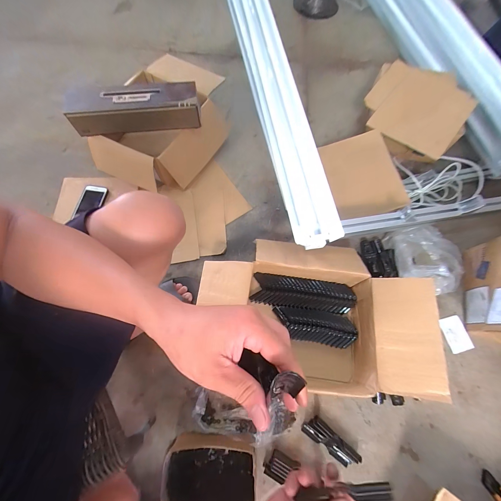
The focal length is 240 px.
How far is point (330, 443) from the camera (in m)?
0.576
